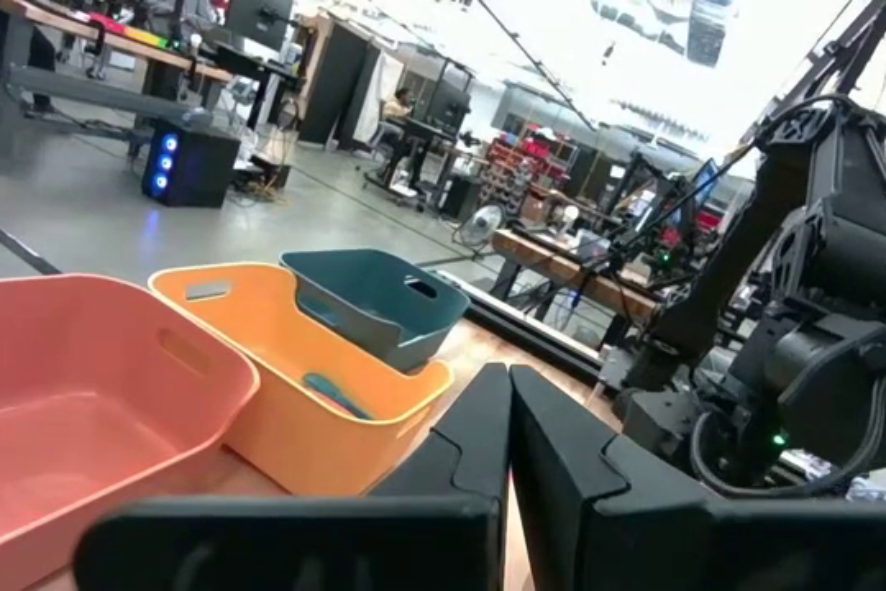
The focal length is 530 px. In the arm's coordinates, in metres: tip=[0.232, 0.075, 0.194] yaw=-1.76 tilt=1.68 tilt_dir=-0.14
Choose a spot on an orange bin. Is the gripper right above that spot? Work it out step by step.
Orange bin: at (322, 450)
Where the gripper would land: below the picture
Gap right in the picture ~ -0.044 m
Gap up in the picture ~ 0.181 m
Picture right, in the arm's axes = (cos(yaw), sin(yaw)) = (cos(-1.76), sin(-1.76)) = (-0.188, -0.982)
Picture up, in the arm's axes = (-sin(yaw), cos(yaw)) = (0.982, -0.188)
Move = gap right * picture right + gap up * picture up = -0.044 * (-0.188, -0.982) + 0.181 * (0.982, -0.188) = (0.186, 0.009) m
New position = tip + move = (0.232, 0.075) + (0.186, 0.009) = (0.418, 0.084) m
Length of the move = sqrt(0.186**2 + 0.009**2) = 0.186 m
Lined up (within 0.02 m)? 0.186 >= 0.02, so no
